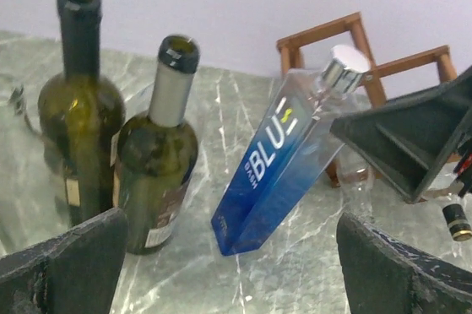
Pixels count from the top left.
Suppose the right arm holds the blue bottle at pixel (293, 148) and the left arm holds the silver cap at pixel (348, 67), each across its width. Which arm has its fingers farther apart, left arm or right arm?
=> Right arm
If the wine bottle at pixel (156, 159) slid steadily rightward across the picture while the blue bottle at pixel (293, 148) stayed put, would their side-to-side gap shrink at first?
=> Yes
If this photo were printed on clear film and viewed from the back, would the blue bottle at pixel (293, 148) be on the right or left of the wine bottle at pixel (156, 159)?
=> Left
